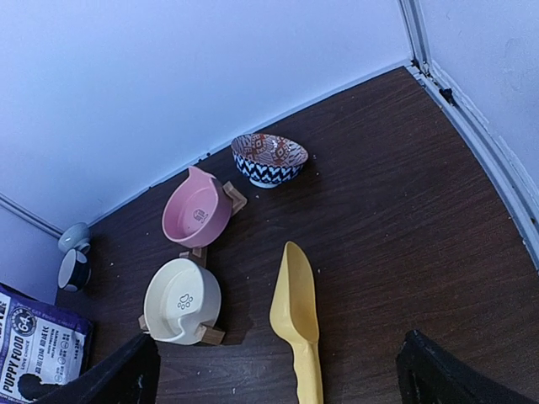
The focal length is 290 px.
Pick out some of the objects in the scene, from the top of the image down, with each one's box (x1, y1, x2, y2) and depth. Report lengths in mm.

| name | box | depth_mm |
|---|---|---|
| patterned ceramic bowl | [231, 133, 308, 189] | 481 |
| pink pet bowl | [162, 167, 232, 248] | 482 |
| wooden block | [223, 182, 248, 215] | 459 |
| yellow scoop | [270, 242, 323, 404] | 278 |
| white pet bowl | [144, 258, 221, 345] | 402 |
| wooden block | [196, 324, 226, 345] | 340 |

